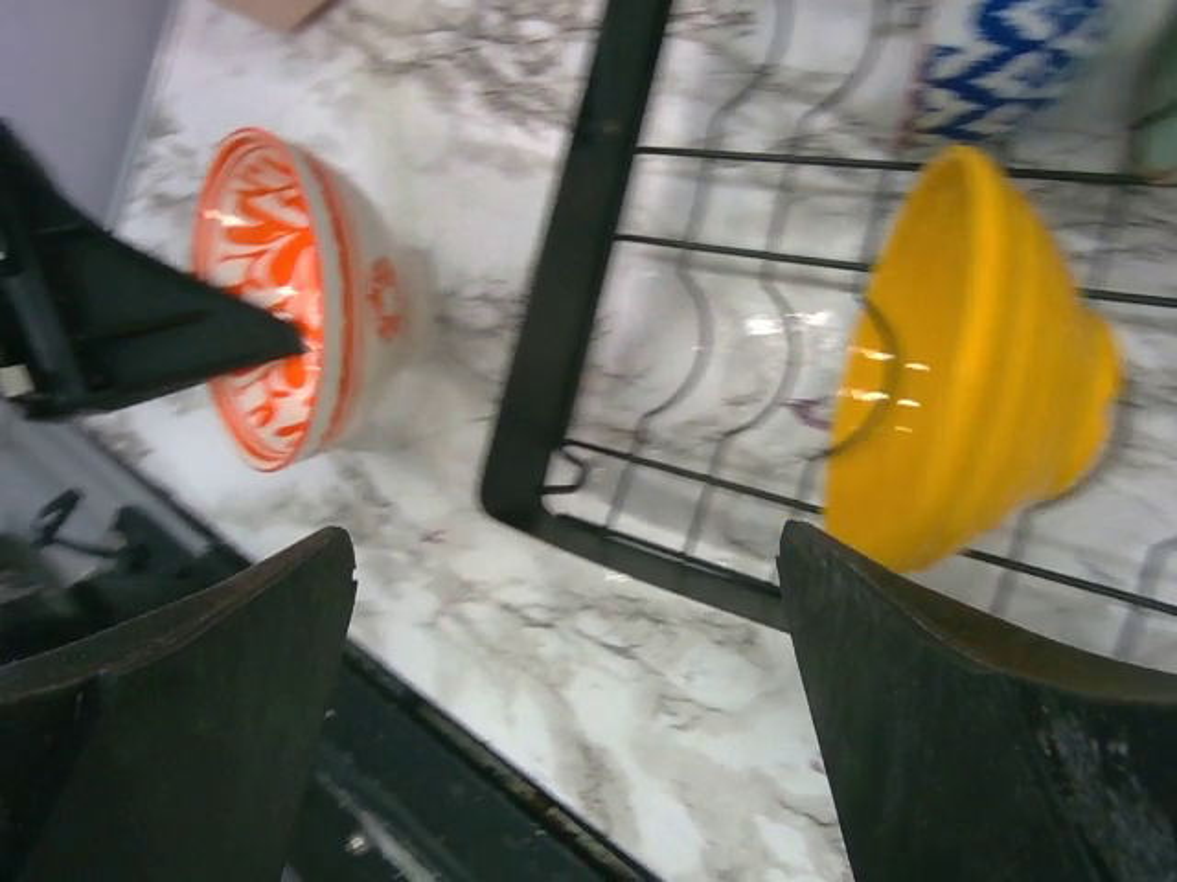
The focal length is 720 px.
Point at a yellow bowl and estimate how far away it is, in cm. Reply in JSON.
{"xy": [986, 366], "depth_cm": 14.9}
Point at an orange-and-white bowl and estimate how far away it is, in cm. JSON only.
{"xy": [287, 237], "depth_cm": 27.2}
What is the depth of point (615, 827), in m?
0.319
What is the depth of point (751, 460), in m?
0.298
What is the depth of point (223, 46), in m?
0.479
